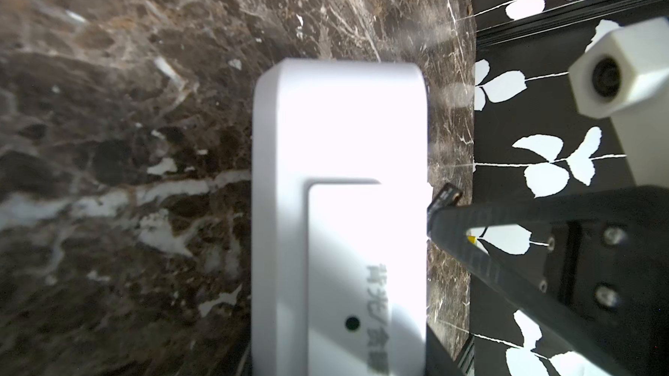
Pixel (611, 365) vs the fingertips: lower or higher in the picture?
Lower.
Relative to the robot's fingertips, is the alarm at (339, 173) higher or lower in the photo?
Higher.
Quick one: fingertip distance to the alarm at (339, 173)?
5.9 cm.
